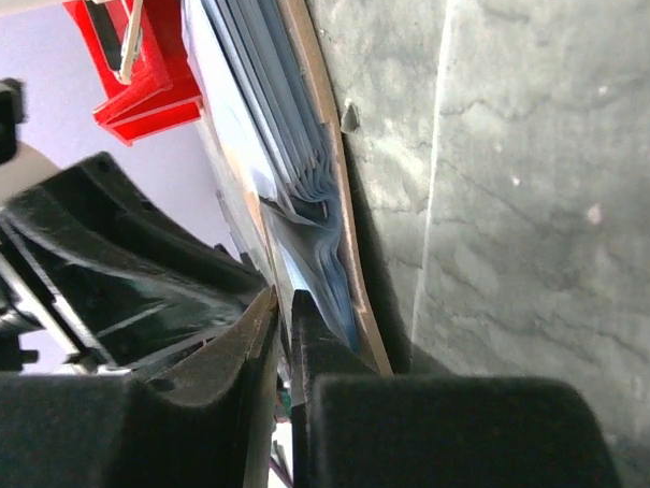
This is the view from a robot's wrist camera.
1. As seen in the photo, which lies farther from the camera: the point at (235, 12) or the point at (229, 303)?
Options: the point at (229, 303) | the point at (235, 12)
the point at (229, 303)
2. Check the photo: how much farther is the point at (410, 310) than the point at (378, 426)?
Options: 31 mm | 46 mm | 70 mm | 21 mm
70 mm
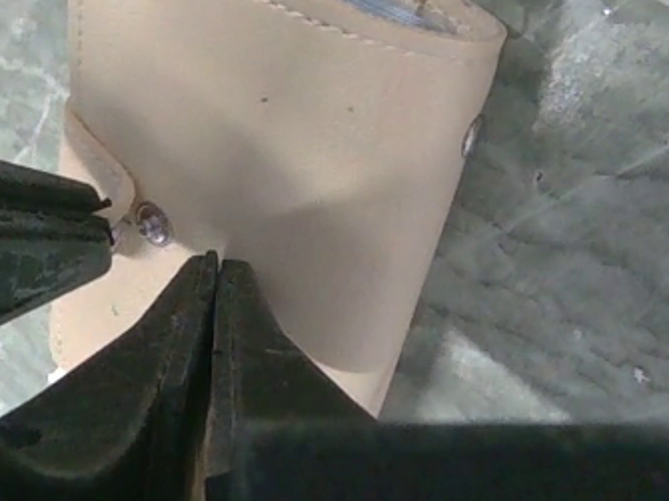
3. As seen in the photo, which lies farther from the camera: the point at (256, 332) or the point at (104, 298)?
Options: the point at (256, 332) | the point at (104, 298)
the point at (104, 298)
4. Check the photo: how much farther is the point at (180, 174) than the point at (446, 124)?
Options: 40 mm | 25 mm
25 mm
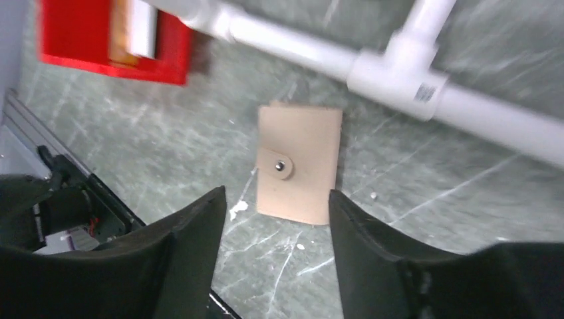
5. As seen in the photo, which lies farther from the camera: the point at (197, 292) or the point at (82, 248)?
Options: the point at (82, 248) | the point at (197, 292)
the point at (82, 248)
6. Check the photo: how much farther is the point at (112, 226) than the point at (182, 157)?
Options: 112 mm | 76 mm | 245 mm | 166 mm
76 mm
